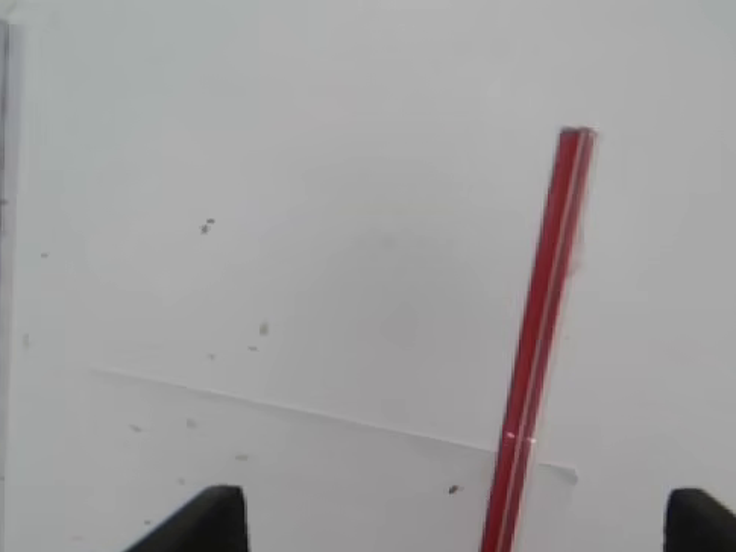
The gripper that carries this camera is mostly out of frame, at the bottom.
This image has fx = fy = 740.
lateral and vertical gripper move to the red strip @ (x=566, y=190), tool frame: Right by 1.3 inches; up by 1.4 inches.
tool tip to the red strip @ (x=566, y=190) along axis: 4.9 inches.
